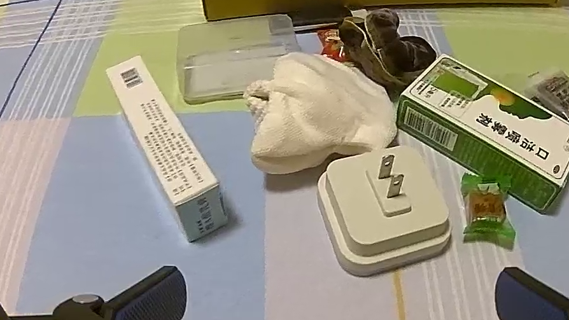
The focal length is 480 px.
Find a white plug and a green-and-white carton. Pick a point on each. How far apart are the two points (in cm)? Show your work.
White plug: at (380, 201), depth ≈ 24.3 cm
Green-and-white carton: at (455, 109), depth ≈ 28.7 cm
Difference across the image ≈ 7.2 cm
Depth difference = 28.7 - 24.3 = 4.4 cm
Straight-line distance = √(difference across the image² + depth difference²) = √(7.2² + 4.4²) = 8.4 cm
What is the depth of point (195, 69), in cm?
33.5
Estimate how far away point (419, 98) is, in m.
0.291
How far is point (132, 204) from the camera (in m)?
0.266
